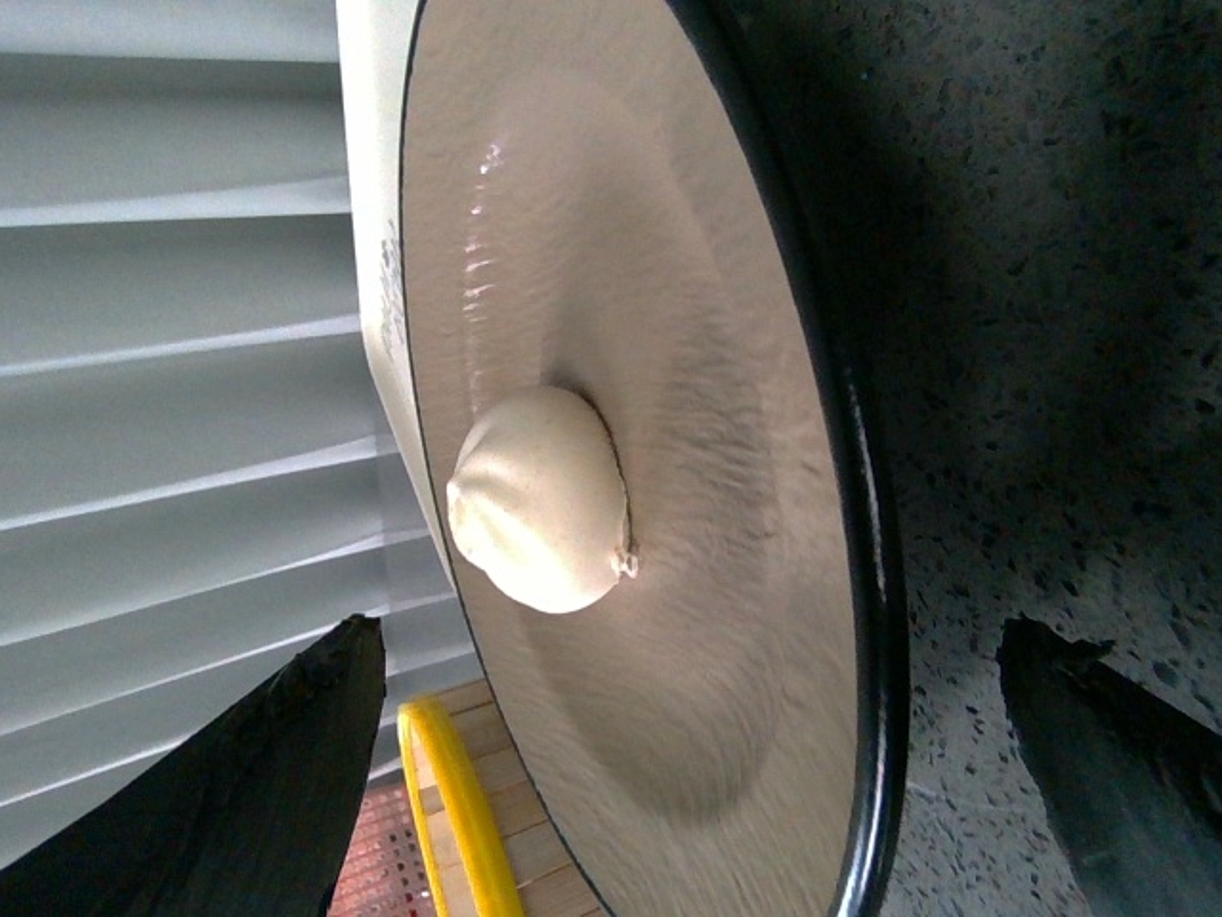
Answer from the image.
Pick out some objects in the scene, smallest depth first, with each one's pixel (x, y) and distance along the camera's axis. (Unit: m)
- beige plate: [585, 213]; 0.172 m
- cream garlic bulb: [537, 493]; 0.173 m
- white window blind: [203, 476]; 0.707 m

